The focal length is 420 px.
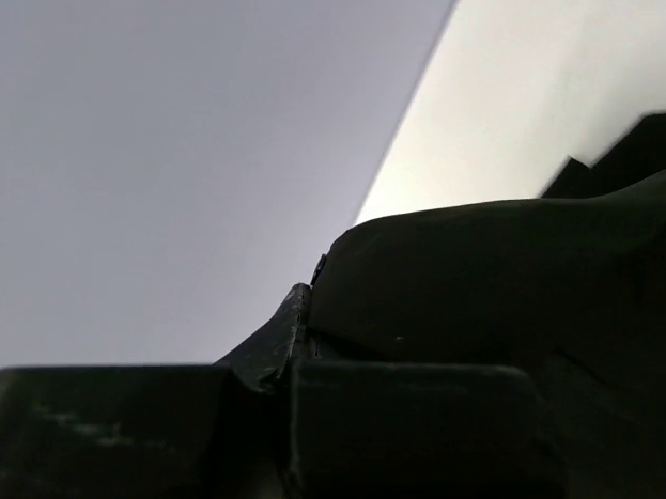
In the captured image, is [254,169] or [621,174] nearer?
[621,174]

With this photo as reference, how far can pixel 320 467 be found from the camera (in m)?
0.029

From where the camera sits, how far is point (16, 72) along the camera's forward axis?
252 mm

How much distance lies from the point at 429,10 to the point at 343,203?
0.719 feet

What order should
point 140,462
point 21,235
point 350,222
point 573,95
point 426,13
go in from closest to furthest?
point 140,462
point 21,235
point 573,95
point 426,13
point 350,222

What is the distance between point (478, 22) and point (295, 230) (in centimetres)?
28.5

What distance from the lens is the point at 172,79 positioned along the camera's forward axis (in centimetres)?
31.0

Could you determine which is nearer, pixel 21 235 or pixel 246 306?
pixel 21 235

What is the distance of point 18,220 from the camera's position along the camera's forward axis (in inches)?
11.46

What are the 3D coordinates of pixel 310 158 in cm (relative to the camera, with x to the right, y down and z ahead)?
(-2.3, -9.2, 42.8)

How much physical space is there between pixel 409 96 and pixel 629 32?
7.97 inches

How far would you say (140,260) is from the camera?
0.365 m

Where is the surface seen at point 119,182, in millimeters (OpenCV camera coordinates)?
(-165, -52, 322)

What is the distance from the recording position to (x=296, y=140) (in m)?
0.406

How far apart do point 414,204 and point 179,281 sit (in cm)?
25.5

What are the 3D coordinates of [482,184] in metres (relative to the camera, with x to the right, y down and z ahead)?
(0.145, -0.063, 0.406)

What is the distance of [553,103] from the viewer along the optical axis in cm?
36.9

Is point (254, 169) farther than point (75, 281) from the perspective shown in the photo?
Yes

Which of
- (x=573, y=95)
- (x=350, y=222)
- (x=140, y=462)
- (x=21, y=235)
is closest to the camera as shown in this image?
(x=140, y=462)

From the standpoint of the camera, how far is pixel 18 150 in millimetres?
271

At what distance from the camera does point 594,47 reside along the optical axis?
35.1 centimetres

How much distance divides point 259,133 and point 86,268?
0.606ft

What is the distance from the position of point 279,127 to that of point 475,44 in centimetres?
21.9
